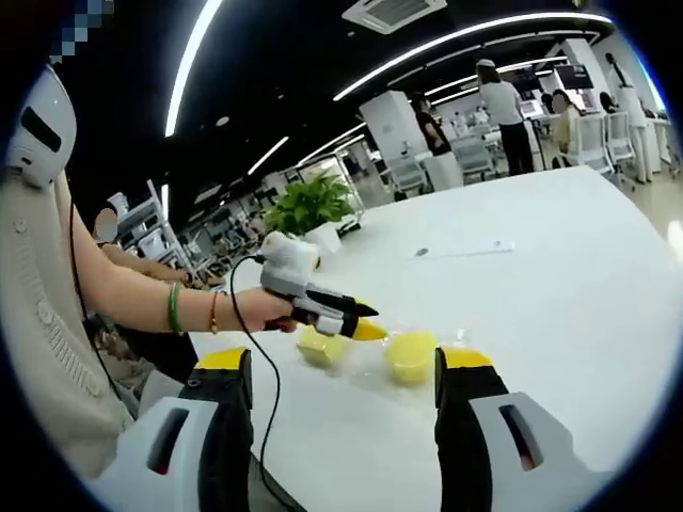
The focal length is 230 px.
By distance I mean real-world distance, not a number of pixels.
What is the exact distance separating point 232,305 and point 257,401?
227 millimetres

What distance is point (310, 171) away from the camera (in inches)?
213.09

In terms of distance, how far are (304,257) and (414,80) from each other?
6.52 meters

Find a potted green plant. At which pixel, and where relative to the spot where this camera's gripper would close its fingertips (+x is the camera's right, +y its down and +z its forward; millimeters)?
[308, 204], offset (-140, -240, 705)

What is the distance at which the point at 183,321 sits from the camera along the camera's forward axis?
24.7cm

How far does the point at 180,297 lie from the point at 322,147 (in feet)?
18.74

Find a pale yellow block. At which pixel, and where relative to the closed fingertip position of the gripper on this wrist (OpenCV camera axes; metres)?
(319,348), offset (-0.052, 0.110, 0.237)

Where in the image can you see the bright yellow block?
[410,357]

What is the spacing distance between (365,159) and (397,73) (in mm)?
2431

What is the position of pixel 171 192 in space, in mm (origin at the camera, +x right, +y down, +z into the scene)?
(-3895, -1374, 3886)

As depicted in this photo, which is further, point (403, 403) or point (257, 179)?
point (257, 179)

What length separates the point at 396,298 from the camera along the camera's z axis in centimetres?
46.8

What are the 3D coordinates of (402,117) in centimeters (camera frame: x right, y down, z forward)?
(142.8, -322.4, 453.9)

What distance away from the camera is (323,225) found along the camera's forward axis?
2.875 ft

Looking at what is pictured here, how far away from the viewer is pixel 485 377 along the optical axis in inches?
2.49

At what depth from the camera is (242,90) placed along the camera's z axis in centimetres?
241.1

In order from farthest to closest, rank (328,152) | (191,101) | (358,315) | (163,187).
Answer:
(328,152) > (163,187) > (191,101) > (358,315)

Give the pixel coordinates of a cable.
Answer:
[278, 376]

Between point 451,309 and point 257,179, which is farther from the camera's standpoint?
point 257,179

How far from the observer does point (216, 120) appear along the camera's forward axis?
2.74 m

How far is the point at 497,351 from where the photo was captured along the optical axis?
23.2cm
